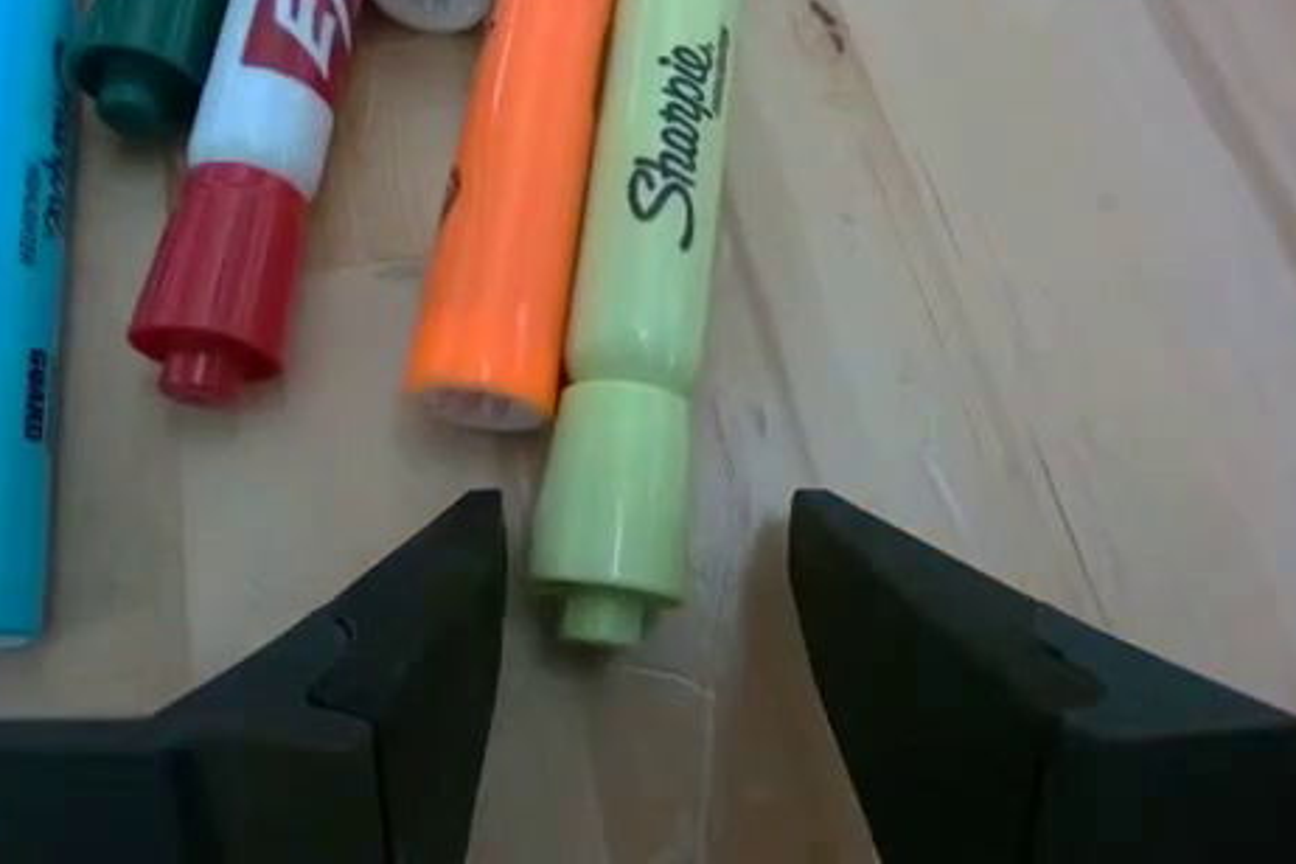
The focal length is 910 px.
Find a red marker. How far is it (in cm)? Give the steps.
Pixel: (211, 312)
Opposite edges: (201, 110), (329, 138)
Apparent size = √((329 - 201)² + (138 - 110)²) = 131 px
Physical size ≈ 1.6 cm
Distance from the camera = focal length · physical size / apparent size = 910 · 1.6 / 131 = 11.1 cm
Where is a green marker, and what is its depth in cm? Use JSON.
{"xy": [610, 514], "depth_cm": 10.0}
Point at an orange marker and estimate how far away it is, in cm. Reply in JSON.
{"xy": [486, 357], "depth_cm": 10.3}
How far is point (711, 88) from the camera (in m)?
0.118
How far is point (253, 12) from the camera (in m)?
0.117
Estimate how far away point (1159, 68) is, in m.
0.143
